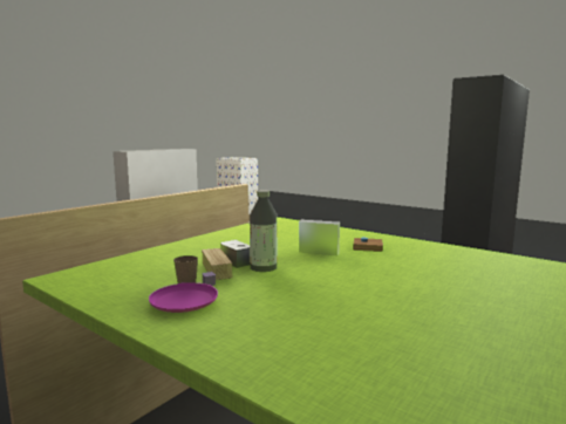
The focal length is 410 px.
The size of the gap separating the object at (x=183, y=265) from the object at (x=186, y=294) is 11 millimetres.
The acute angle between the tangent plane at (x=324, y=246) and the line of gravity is 0 degrees.
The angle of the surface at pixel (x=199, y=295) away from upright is 88 degrees.
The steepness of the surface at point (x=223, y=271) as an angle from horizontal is 89 degrees.
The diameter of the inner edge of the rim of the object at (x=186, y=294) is 127 millimetres.
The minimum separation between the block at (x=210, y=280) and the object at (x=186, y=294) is 18 millimetres.
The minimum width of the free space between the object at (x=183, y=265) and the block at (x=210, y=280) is 10 millimetres.
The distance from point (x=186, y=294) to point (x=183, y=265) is 66 millimetres.
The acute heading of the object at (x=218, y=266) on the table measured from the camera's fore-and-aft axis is 21 degrees.
